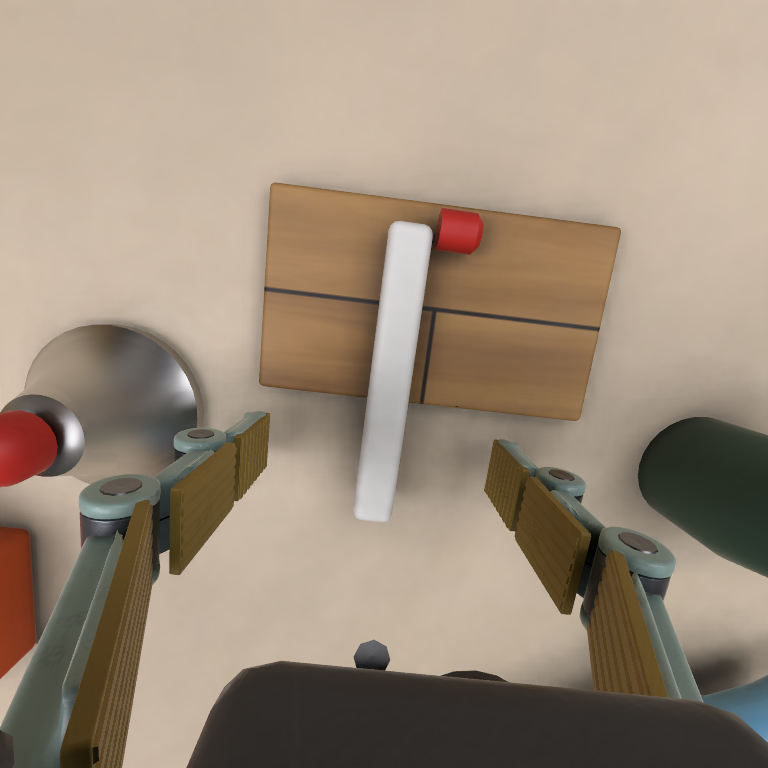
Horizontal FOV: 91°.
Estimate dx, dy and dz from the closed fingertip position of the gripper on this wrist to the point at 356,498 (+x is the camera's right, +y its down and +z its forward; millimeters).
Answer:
(-13, 21, 7)

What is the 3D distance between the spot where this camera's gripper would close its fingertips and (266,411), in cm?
8.0

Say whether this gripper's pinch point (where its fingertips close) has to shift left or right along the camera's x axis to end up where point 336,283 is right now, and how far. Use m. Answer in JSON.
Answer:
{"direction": "left", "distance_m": 0.024}

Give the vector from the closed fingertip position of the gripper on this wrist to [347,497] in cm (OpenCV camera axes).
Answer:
(-2.1, 3.0, 4.1)

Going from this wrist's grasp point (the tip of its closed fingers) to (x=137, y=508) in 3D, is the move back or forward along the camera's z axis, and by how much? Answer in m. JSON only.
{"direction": "back", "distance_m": 0.092}

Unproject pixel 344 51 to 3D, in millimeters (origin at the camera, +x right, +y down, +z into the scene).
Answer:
(-21, -173, 195)

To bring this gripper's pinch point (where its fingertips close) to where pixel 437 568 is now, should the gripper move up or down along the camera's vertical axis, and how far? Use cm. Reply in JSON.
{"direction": "down", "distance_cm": 8.1}

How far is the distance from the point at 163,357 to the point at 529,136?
9.29 inches

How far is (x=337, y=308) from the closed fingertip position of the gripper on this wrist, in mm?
88

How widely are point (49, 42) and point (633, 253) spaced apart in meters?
0.331

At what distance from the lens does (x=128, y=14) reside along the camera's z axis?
0.627 ft

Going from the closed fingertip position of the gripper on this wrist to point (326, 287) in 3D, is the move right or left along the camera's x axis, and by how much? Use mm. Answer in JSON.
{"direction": "left", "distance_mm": 29}

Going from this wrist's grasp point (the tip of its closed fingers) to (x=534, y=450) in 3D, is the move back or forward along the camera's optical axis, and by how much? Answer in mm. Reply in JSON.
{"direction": "forward", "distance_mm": 36}

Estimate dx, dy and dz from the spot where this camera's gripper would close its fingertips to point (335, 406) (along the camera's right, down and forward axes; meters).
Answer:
(-0.027, -0.029, 0.029)

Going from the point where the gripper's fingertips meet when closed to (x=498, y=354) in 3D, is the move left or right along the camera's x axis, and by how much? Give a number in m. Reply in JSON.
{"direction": "right", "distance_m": 0.067}

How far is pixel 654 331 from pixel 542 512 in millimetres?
147

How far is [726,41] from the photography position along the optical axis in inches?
7.74

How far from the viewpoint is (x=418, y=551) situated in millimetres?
249

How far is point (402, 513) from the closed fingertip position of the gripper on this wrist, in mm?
62

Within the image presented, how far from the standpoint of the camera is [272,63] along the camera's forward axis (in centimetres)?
19.6
